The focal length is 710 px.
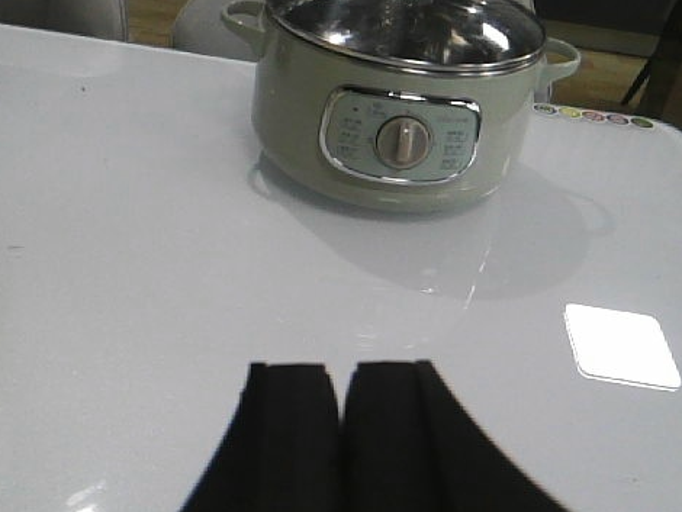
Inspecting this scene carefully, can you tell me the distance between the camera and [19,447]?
1.257 ft

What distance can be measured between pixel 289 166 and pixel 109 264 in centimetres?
16.5

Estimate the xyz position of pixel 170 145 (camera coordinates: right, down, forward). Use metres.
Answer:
(-0.157, -0.102, 0.653)

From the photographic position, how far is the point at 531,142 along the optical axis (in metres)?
0.754

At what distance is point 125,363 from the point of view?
43.8 cm

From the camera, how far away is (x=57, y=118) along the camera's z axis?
0.665m

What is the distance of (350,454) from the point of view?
0.095 metres

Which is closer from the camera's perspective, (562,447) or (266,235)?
(562,447)

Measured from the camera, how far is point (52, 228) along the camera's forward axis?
21.01 inches

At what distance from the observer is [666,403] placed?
47.3cm

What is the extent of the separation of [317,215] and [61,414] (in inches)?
10.36

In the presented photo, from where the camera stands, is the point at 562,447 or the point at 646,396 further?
the point at 646,396

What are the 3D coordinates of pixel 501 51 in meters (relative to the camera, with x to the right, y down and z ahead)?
(0.127, -0.162, 0.562)

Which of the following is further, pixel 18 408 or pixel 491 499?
pixel 18 408

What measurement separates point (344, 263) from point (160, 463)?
21.3 cm

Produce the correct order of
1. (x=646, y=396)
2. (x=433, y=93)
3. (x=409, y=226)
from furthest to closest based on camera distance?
(x=409, y=226) > (x=433, y=93) > (x=646, y=396)

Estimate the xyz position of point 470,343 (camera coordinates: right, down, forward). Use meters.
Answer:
(0.088, 0.059, 0.489)

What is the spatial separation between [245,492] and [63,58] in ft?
2.562

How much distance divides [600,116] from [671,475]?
509 mm

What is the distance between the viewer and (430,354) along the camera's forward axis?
1.556ft

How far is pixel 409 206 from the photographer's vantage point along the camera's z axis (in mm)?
574

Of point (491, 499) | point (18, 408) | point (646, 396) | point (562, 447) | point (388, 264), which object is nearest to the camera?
point (491, 499)

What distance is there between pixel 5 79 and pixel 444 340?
0.521m
